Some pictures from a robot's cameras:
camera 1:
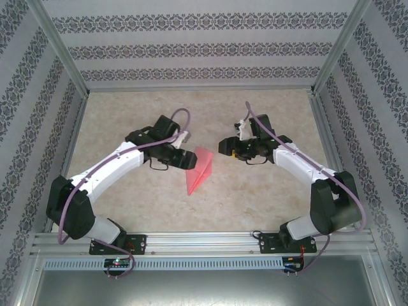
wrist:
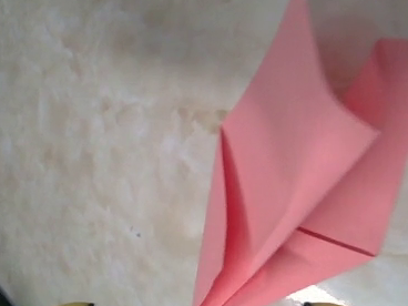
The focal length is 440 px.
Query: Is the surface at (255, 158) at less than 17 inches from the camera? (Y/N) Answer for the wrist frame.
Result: Y
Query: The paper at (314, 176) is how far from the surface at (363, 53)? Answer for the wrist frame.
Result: 2.9 inches
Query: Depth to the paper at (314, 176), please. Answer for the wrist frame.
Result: 6.6 inches
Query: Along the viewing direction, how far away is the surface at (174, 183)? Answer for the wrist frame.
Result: 11.8 inches
